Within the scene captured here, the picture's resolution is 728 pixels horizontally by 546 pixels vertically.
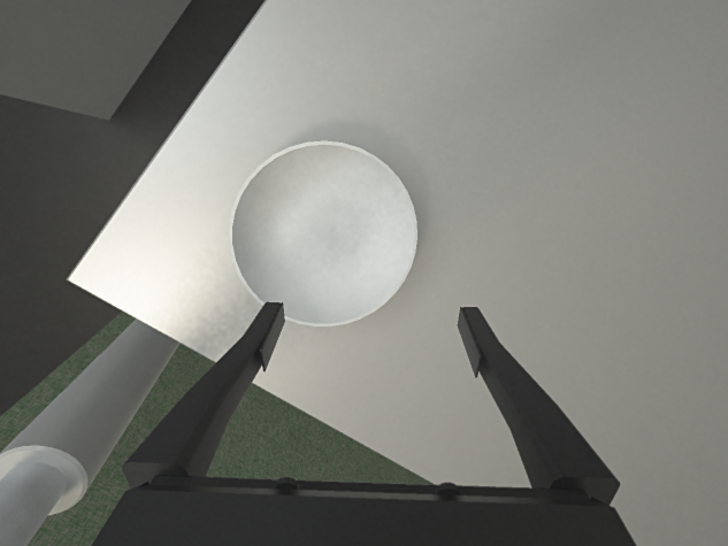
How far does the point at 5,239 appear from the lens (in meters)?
1.006

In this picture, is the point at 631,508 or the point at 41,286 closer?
the point at 631,508

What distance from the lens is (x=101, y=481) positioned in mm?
532

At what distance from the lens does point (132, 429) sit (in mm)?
636

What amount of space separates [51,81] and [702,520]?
1.466m

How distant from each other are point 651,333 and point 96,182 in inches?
51.47

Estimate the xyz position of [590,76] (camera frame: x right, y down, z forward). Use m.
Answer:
(0.235, -0.203, 0.367)

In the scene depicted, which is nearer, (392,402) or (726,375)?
(392,402)

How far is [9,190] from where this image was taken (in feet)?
3.198

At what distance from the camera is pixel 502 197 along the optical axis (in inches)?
15.26

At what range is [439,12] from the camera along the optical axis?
0.324 meters

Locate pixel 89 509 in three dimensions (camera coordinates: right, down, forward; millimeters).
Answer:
(-379, 327, 492)

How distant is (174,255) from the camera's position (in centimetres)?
34.2

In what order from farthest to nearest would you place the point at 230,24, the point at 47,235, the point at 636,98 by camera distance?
the point at 47,235 → the point at 230,24 → the point at 636,98

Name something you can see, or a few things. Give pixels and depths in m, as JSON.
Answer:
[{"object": "bowl", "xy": [323, 232], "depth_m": 0.359}]

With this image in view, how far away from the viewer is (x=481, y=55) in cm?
34.2

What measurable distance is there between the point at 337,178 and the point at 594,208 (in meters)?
0.302

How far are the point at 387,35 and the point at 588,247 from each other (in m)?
0.327
